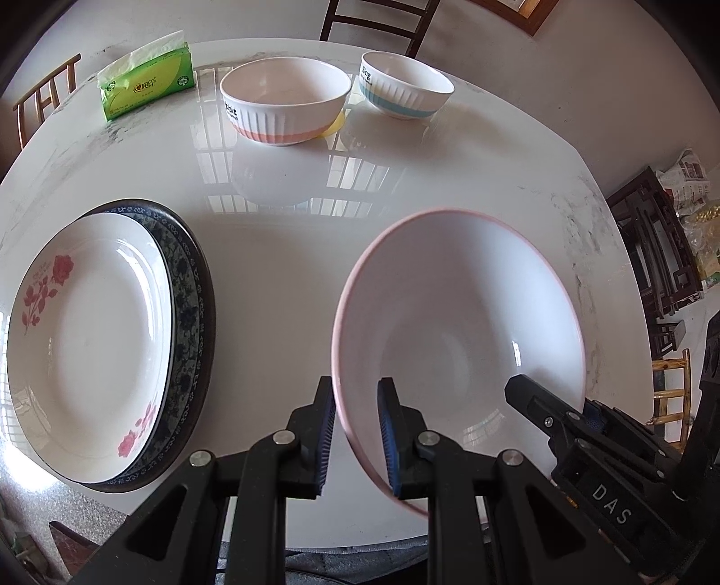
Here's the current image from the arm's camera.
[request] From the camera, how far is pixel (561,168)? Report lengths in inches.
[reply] 15 inches
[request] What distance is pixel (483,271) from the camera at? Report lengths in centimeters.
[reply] 15 centimeters
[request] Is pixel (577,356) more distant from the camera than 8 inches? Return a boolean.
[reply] False
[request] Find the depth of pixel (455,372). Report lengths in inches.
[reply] 7 inches
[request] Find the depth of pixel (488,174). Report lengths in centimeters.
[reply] 28 centimeters
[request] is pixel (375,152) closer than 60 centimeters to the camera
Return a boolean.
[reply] True
